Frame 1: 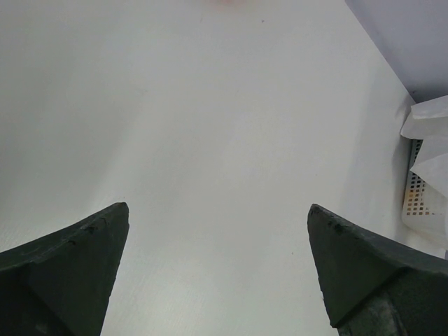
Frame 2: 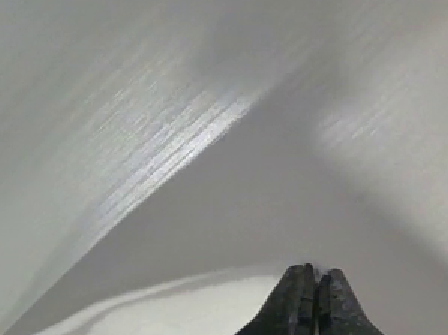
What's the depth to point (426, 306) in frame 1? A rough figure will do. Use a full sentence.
The distance from the camera to point (426, 306) in frame 1 is 0.06 metres.
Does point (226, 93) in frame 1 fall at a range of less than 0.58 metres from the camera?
yes
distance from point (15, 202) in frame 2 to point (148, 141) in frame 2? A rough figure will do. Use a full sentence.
Taking depth into account, point (15, 202) in frame 2 and point (148, 141) in frame 2 are 0.05 metres apart.
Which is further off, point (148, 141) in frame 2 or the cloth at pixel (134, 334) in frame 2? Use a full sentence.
Of point (148, 141) in frame 2 and the cloth at pixel (134, 334) in frame 2, the more distant from the viewpoint is the cloth at pixel (134, 334) in frame 2.
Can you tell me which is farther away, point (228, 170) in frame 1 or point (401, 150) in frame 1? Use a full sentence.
Of point (228, 170) in frame 1 and point (401, 150) in frame 1, the camera is farther from point (401, 150) in frame 1.
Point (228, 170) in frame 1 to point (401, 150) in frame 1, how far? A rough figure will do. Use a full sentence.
A string stretched from point (228, 170) in frame 1 to point (401, 150) in frame 1 would measure 0.49 metres.
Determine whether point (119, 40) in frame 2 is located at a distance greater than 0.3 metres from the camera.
no
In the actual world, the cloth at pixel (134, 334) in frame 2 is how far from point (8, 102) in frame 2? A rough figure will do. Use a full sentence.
The distance separating the cloth at pixel (134, 334) in frame 2 and point (8, 102) in frame 2 is roughly 0.09 metres.
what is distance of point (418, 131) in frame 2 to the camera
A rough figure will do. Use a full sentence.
Seen from the camera, point (418, 131) in frame 2 lies at a depth of 0.20 metres.
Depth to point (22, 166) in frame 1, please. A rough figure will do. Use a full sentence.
Point (22, 166) in frame 1 appears at a camera distance of 0.27 metres.
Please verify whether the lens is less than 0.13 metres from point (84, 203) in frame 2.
no
